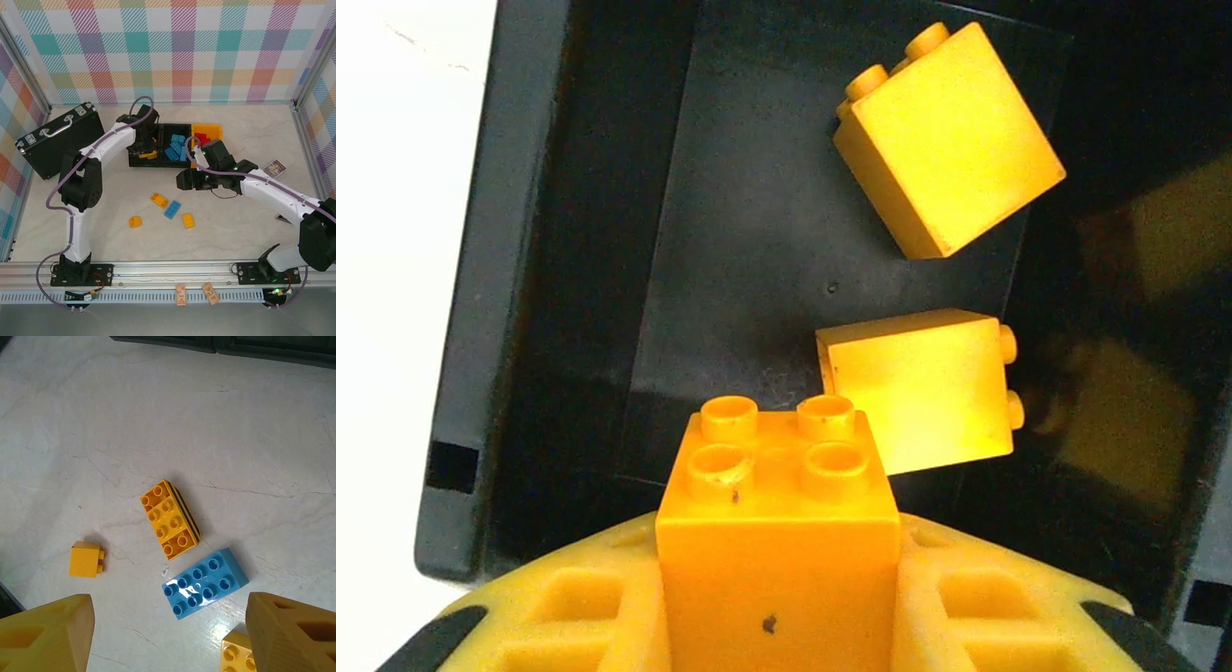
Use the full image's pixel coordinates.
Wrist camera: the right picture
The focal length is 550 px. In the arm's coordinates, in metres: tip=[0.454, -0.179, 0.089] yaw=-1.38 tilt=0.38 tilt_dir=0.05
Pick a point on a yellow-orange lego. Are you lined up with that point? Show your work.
Yellow-orange lego: pixel (776, 539)
Going straight down, the gripper lands at: (780, 545)
Offset right in the image ≈ -0.002 m
Offset up in the image ≈ 0.011 m
Image right, in the arm's axes = (cos(yaw), sin(yaw)) = (cos(-1.38), sin(-1.38)) = (0.190, -0.982)
Image up, in the arm's axes = (-sin(yaw), cos(yaw)) = (0.982, 0.190)
Move = offset right × image right + offset up × image up = -0.002 × (0.190, -0.982) + 0.011 × (0.982, 0.190) = (0.010, 0.004) m
Target = tip + move = (0.454, -0.179) + (0.010, 0.004) = (0.464, -0.175) m
Length of the move = √(0.010² + 0.004²) = 0.011 m
Lined up (within 0.02 m)? 0.011 < 0.02, so yes
